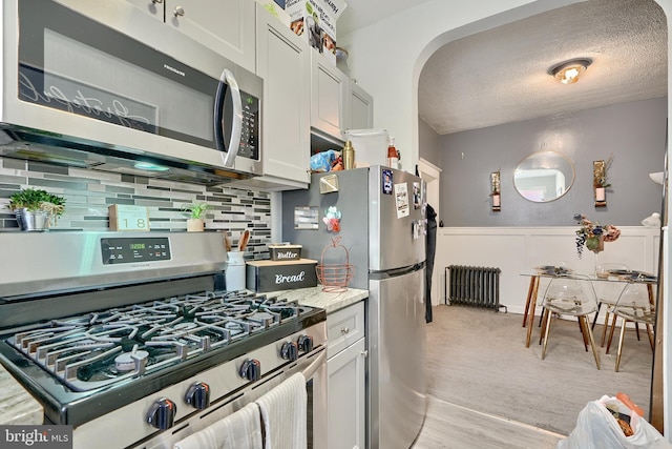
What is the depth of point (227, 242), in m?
1.49
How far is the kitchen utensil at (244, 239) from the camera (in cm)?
150.5
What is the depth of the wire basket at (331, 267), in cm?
153.1
